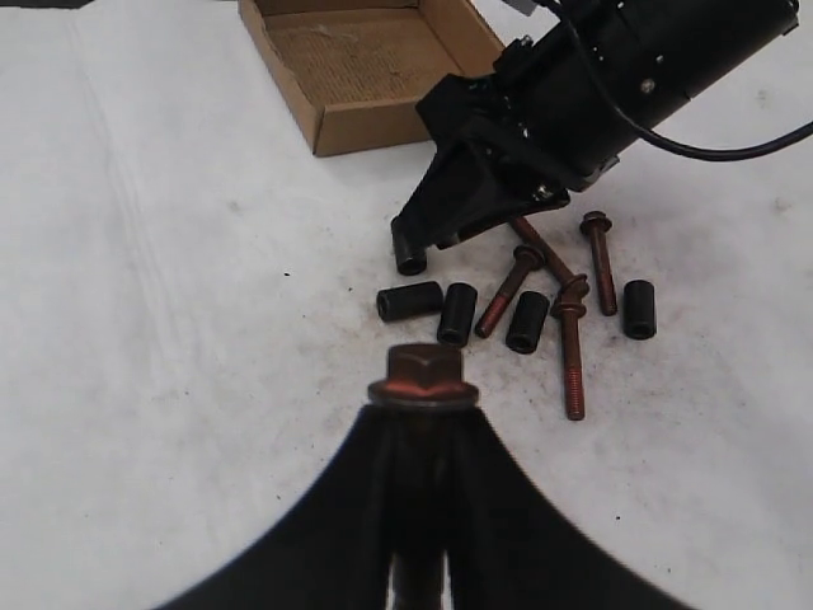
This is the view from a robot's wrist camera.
**Question:** From the camera's view, does putting your hand on the left side of the bolts at [572, 342] and pushing move the bolts at [572, 342] toward the sleeves at [409, 303]?
**Answer:** no

**Question:** After a horizontal flip of this frame, like a selfie preview, where would the bolts at [572, 342] appear: left or right?
**Answer:** left

**Question:** Because of the bench cover at [167, 319], which side of the frame is the risky lane, right or left?
**Answer:** left

